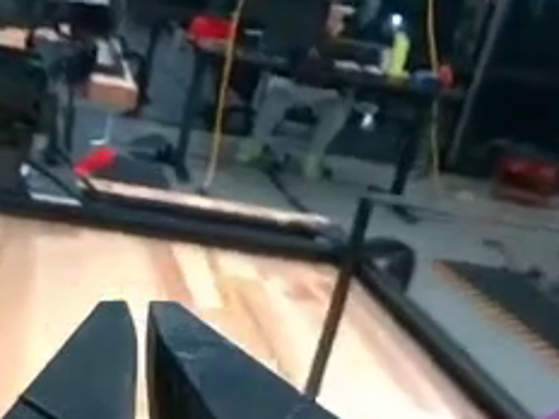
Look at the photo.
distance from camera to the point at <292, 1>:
369.6 centimeters.
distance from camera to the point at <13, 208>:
73.8 centimeters.
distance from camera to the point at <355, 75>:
384.5 centimeters.
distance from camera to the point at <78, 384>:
7.6 centimeters.
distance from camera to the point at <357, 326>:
72.1 centimeters.
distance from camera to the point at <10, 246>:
66.2 centimeters.
